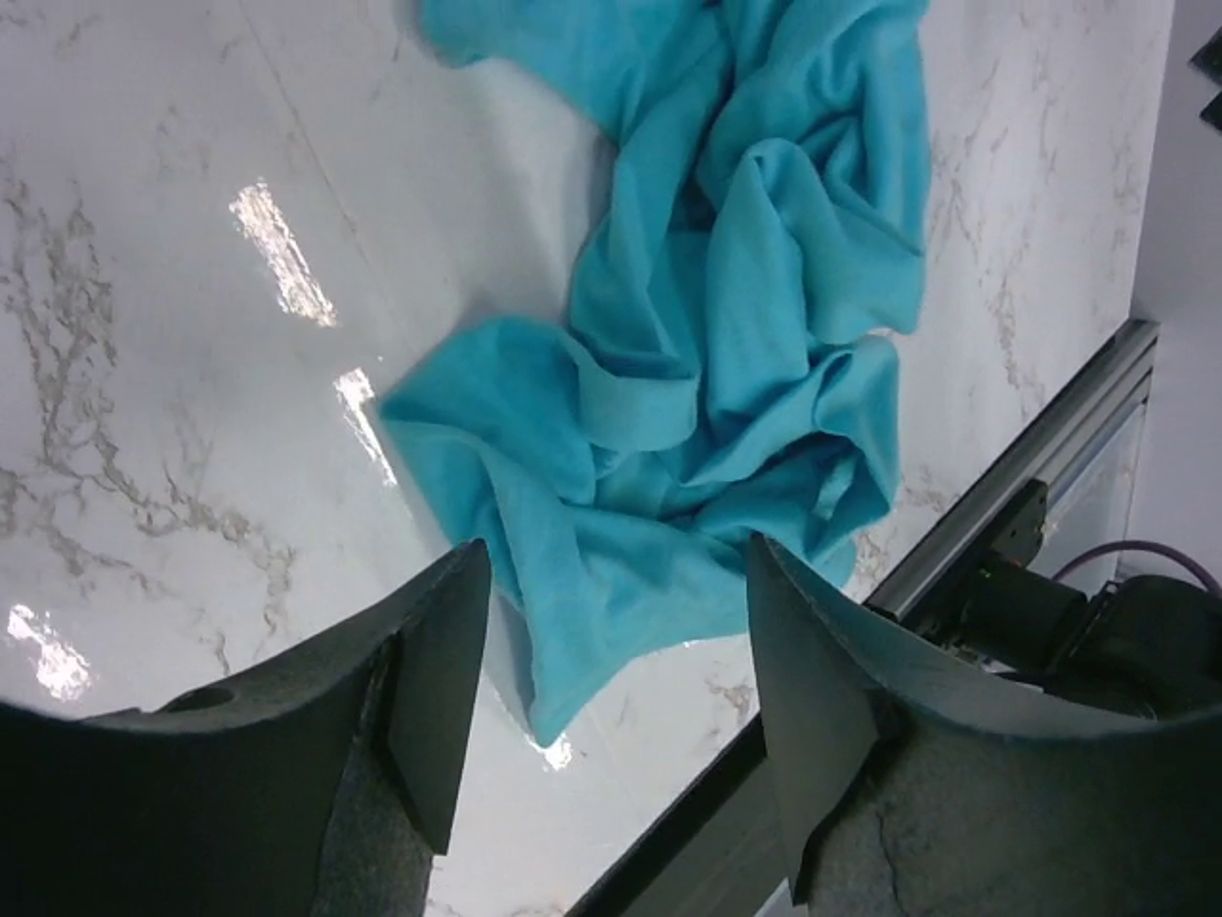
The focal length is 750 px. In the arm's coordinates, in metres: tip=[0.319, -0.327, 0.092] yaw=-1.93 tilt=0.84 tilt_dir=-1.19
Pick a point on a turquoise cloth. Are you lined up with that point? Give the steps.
Turquoise cloth: at (711, 402)
Spot straight below the gripper: (449, 462)
Error right in the picture: about 0.085 m
Error up in the picture: about 0.004 m
Picture right, in the arm's axes = (cos(yaw), sin(yaw)) = (cos(-1.93), sin(-1.93)) = (-0.352, -0.936)
Picture up, in the arm's axes = (-sin(yaw), cos(yaw)) = (0.936, -0.352)
Move = error right * picture right + error up * picture up = 0.085 * (-0.352, -0.936) + 0.004 * (0.936, -0.352) = (-0.026, -0.081) m
Target = tip + move = (0.319, -0.327) + (-0.026, -0.081) = (0.293, -0.408) m
Length of the move = sqrt((-0.026)^2 + (-0.081)^2) = 0.085 m
Lined up (within 0.02 m)? 0.085 >= 0.02, so no
